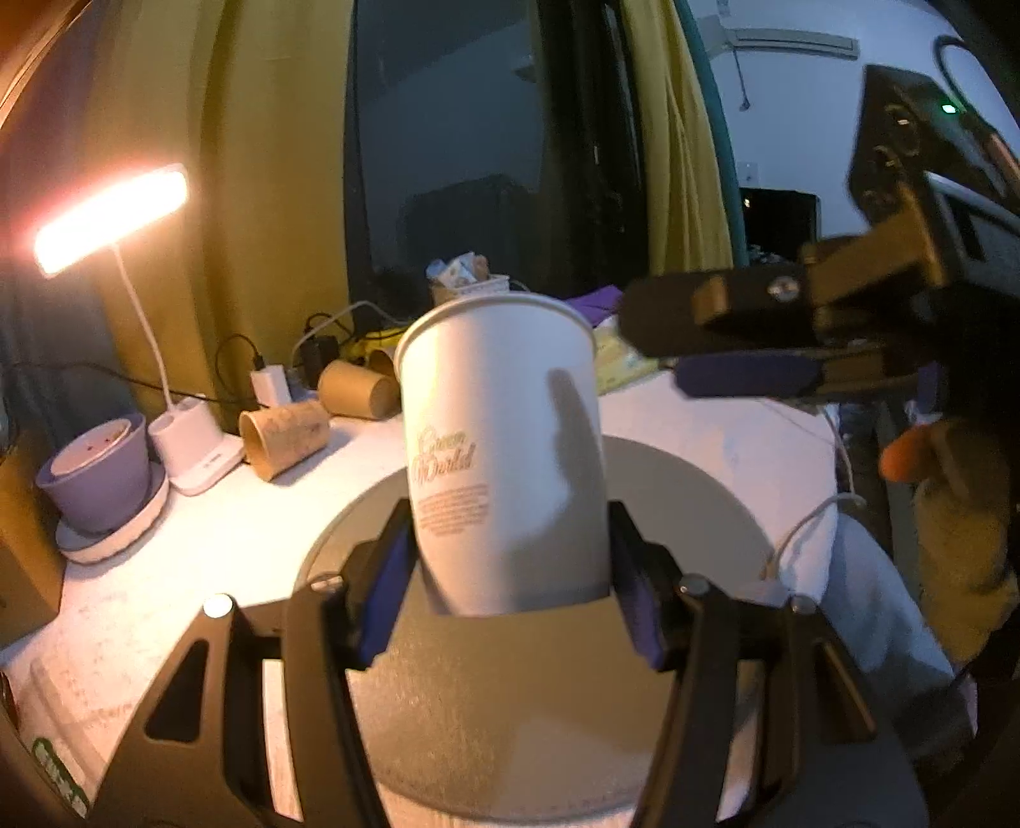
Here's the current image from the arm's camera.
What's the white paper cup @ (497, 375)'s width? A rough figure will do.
approximately 5 cm

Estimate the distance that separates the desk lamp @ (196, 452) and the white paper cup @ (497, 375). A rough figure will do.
approximately 44 cm

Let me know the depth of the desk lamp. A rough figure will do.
approximately 35 cm

